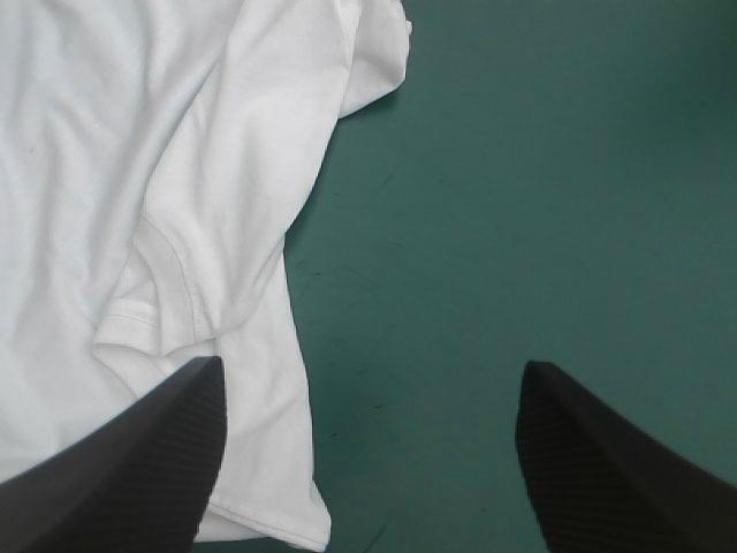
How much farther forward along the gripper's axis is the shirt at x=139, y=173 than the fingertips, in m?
0.251 m

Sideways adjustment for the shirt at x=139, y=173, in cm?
14.6 cm left

